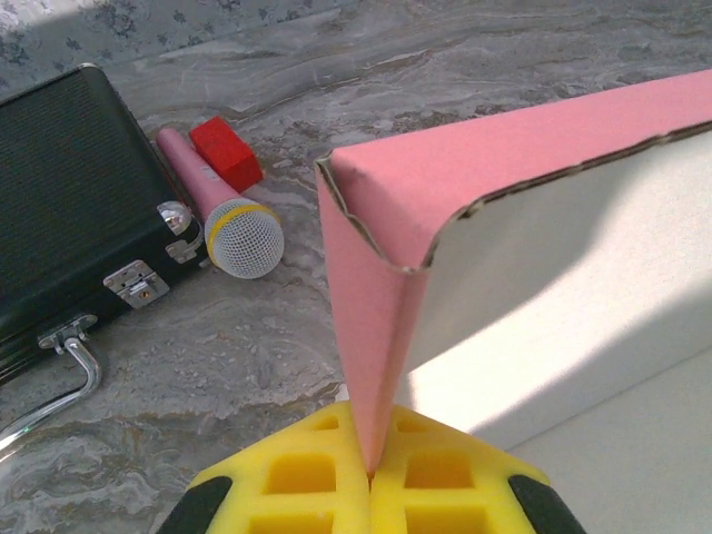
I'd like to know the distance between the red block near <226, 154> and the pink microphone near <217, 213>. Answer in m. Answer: ~0.075 meters.
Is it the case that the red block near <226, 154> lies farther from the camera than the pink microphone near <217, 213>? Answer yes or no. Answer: Yes.
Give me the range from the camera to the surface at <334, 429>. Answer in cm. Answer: ~7.8 centimeters.
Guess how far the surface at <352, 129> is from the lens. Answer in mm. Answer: ~380 millimeters.
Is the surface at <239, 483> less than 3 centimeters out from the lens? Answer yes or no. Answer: No.
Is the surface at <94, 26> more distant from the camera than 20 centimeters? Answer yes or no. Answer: Yes.
